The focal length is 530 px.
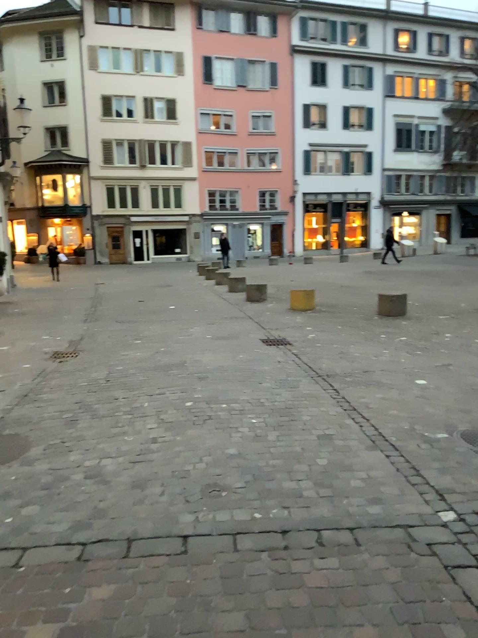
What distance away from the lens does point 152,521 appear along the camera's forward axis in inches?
102

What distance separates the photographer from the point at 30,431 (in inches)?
159

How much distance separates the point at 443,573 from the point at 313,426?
1784mm

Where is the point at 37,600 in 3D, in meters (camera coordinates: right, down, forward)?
(-0.78, 1.12, 2.03)

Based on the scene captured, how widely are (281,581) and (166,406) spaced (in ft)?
8.13

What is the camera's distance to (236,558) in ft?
7.42

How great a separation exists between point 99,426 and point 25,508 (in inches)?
49.0

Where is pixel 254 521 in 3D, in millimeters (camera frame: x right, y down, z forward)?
(78, 1021, 2568)

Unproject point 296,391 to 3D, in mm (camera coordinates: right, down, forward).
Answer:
(529, 719, 4766)

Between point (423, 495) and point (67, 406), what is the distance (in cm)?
306

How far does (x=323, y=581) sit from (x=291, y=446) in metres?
1.42

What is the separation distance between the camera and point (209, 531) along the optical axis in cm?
249

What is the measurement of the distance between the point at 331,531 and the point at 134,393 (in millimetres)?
2750

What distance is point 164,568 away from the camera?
2.21 metres

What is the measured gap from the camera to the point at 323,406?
4344 mm

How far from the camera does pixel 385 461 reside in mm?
3236

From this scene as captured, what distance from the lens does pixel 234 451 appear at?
3441mm

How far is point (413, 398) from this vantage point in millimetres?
4426
